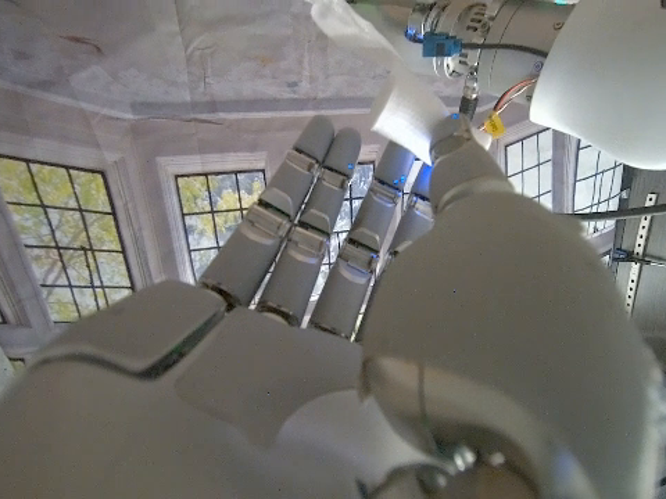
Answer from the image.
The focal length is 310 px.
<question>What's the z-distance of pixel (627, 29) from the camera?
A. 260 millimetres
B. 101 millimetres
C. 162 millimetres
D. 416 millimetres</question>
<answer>C</answer>
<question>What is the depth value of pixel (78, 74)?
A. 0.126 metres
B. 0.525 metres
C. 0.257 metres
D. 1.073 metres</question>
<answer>B</answer>
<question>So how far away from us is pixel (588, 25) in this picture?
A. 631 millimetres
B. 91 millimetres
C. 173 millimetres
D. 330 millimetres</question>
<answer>C</answer>
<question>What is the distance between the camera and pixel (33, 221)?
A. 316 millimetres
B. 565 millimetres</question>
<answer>B</answer>
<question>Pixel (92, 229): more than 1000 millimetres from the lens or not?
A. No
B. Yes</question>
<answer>A</answer>
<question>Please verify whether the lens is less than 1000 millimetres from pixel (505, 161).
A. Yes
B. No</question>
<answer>A</answer>
